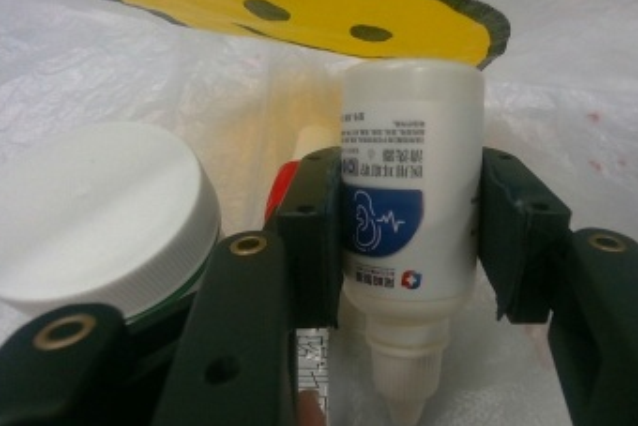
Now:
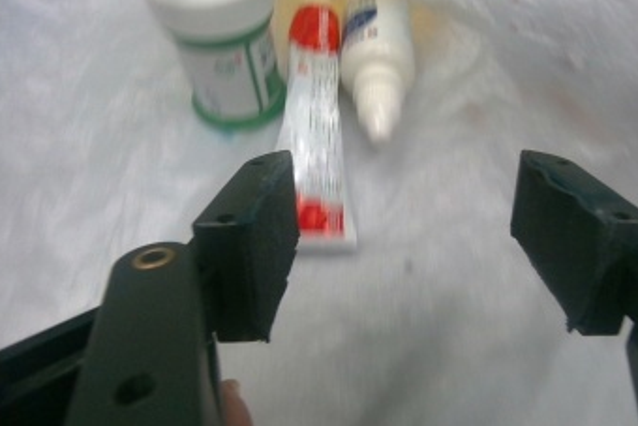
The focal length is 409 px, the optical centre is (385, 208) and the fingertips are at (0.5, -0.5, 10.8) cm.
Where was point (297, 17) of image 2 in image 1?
[283, 179]
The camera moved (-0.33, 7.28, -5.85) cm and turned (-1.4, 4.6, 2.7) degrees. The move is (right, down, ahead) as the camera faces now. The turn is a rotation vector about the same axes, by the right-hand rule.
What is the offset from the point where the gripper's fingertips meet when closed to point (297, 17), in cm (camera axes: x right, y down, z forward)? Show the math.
Match in image 1: (283, 179)
Lens distortion: small
Corrected for the turn = (283, 179) rotated by (1.4, -4.6, -2.7) degrees = (246, 174)
Shift in y = 174 - 17 = 157 px
Pixels from centre = 174 - 208 = -34 px
Depth = (focal length * move down - pixels from centre * move ahead) / shift = (409 * 7.28 - (-34) * (-5.85)) / 157 = (2977.52 - 198.9) / 157 = 2778.62 / 157 = 17.7 cm
Right of the camera = (x - centre x) * depth / focal length = (297 - 385) * 17.7 / 409 = -3.8 cm
Down from the camera = (y - centre y) * depth / focal length = (17 - 208) * 17.7 / 409 = -8.3 cm
From the fingertips = (right, down, depth) - fingertips = (-3.8, -8.3, 17.7) - (0.5, -0.5, 10.8) = (-4.3, -7.8, 6.9) cm
Is that point where the fingertips would close? no
